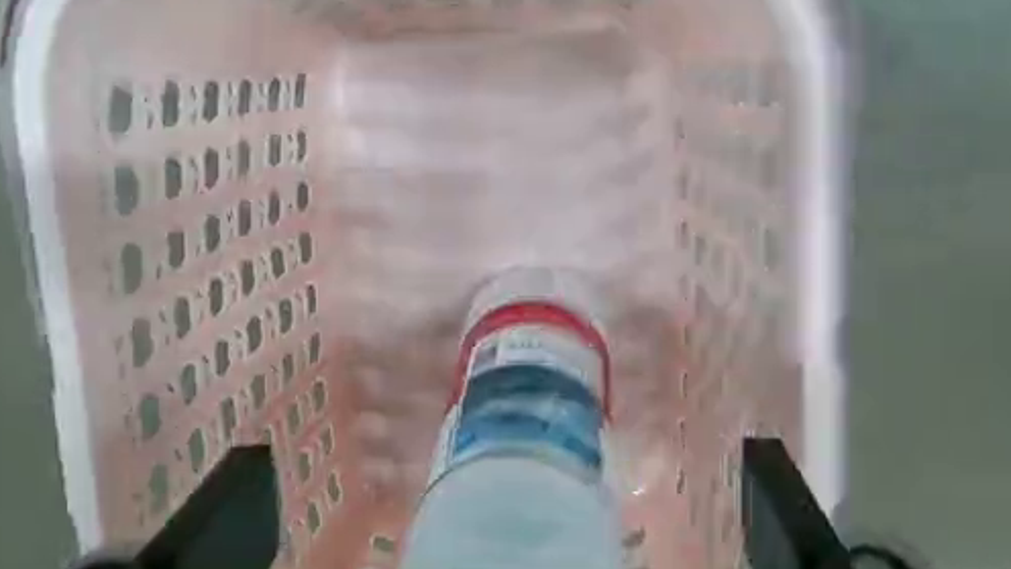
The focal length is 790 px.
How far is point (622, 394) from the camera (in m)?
0.35
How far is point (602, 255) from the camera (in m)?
0.34
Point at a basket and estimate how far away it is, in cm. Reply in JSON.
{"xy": [341, 66], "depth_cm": 32.9}
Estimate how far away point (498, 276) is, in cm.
34.0
